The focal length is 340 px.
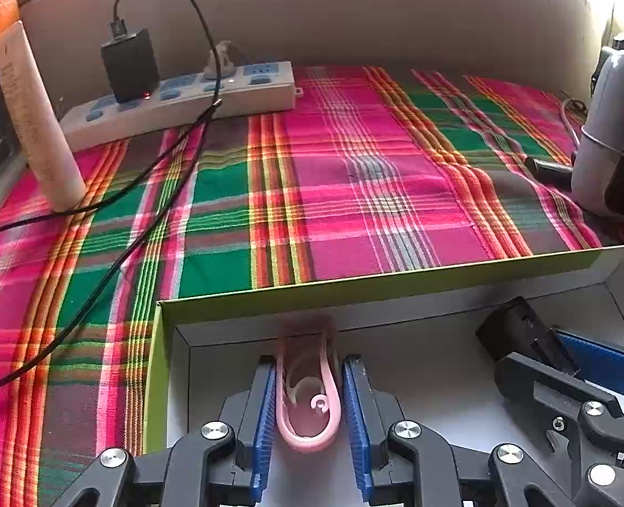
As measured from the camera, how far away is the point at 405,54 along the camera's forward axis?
39.8 centimetres

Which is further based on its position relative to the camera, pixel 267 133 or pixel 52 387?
pixel 267 133

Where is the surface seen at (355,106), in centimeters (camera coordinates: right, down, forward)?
(3.9, -13.3, 28.4)

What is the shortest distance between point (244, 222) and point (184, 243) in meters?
0.035

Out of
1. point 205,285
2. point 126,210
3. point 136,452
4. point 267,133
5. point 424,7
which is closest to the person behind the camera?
point 136,452

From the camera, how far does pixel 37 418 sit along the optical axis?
10.7 cm

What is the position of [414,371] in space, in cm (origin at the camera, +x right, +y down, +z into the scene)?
(4.2, 4.7, 12.6)

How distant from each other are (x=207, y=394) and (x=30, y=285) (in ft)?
0.477

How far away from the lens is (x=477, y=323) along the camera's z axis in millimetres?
138

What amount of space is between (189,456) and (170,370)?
0.049m

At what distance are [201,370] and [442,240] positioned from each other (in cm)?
13.6

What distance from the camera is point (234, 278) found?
15.9cm

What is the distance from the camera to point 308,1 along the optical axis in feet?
1.103

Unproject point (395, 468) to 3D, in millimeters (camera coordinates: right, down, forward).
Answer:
(20, 50, 66)

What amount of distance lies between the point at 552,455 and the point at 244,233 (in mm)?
184

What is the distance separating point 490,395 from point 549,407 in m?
0.037

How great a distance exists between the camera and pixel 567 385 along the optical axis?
8.2 centimetres

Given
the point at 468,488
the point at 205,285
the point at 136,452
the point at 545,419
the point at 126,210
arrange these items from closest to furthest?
the point at 468,488 → the point at 545,419 → the point at 136,452 → the point at 205,285 → the point at 126,210

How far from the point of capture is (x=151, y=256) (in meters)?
0.170

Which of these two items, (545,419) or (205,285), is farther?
(205,285)

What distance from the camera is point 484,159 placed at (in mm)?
233

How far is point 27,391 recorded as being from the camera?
0.377 ft
